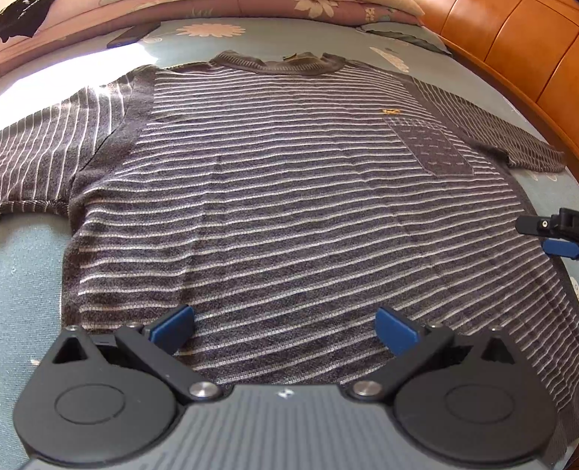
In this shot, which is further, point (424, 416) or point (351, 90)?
point (351, 90)

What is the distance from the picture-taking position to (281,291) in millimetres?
161

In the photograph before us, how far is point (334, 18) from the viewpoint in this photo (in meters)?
0.674

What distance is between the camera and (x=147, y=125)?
0.737 feet

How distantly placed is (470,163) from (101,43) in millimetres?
760

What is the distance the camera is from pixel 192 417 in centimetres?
4.7

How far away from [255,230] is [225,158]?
0.075 meters

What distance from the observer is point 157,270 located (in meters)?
0.150

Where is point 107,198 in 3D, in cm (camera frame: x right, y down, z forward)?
(-12.6, -2.6, 16.3)

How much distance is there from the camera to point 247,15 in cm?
60.1

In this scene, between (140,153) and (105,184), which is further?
(140,153)

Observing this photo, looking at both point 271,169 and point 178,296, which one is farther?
point 271,169

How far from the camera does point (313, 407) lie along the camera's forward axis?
0.053 m

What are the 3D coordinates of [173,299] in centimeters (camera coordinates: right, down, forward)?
(-6.4, 3.6, 14.2)

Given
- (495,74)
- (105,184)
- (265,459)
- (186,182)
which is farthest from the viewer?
(495,74)

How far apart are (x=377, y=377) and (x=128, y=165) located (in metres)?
0.223

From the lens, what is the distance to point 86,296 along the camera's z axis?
12.2 cm

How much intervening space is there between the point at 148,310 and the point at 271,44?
0.497 meters

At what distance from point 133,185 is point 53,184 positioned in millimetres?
76

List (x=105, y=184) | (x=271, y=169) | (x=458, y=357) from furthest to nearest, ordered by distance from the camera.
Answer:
1. (x=271, y=169)
2. (x=105, y=184)
3. (x=458, y=357)

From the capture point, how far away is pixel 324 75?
0.338 metres

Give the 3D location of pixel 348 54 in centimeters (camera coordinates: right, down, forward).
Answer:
(11.8, -35.8, 45.7)

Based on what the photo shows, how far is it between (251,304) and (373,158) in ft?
0.602
